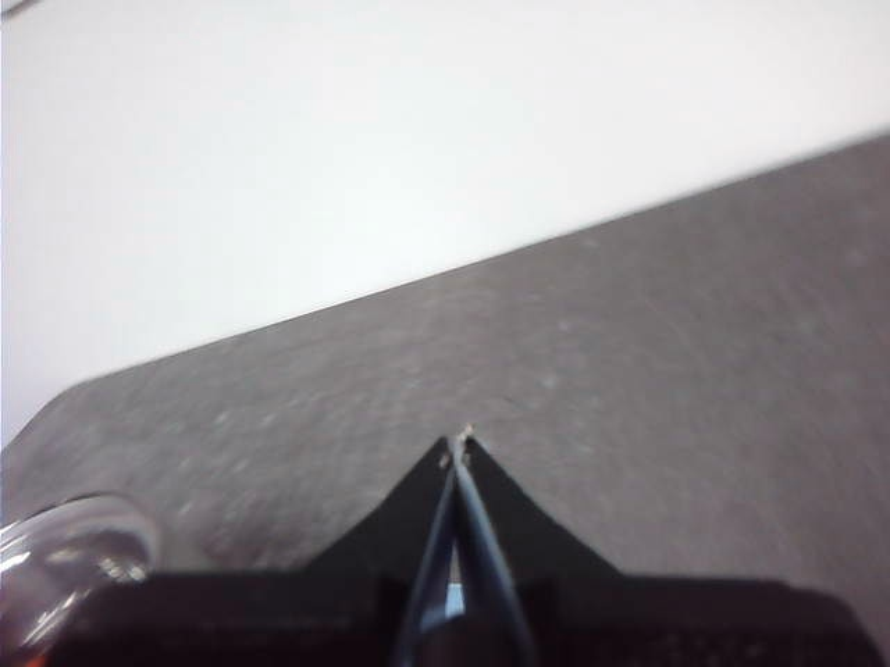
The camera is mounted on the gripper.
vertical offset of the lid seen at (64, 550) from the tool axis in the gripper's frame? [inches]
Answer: The up/down offset of the lid seen at (64, 550) from the tool axis, in the end effector's frame, is 9.1 in down.
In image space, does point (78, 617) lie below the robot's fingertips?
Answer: Yes.
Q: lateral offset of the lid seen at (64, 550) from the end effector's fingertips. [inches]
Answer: For the lid seen at (64, 550): 10.8 in to the left.
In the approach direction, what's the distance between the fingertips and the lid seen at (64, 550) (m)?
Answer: Still 0.240 m.
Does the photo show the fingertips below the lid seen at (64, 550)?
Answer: No.
